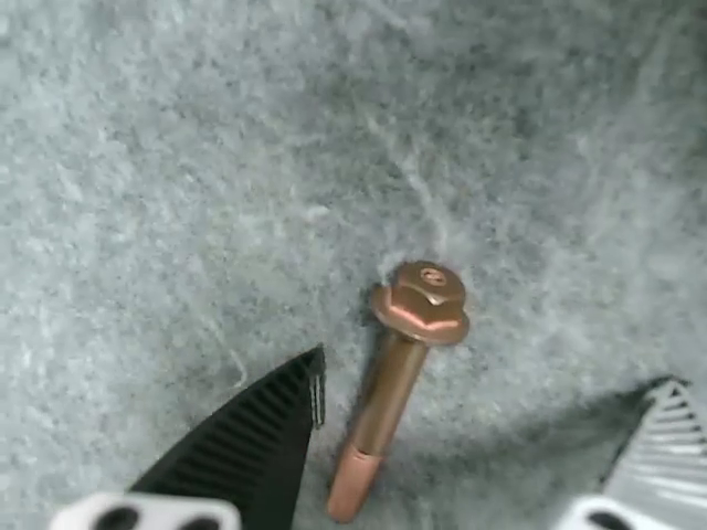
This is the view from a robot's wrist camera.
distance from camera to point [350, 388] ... 13 cm
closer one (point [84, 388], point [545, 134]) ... Point [545, 134]
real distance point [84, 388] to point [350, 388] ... 8 cm
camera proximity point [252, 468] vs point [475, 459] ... Point [252, 468]
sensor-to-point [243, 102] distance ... 11 cm
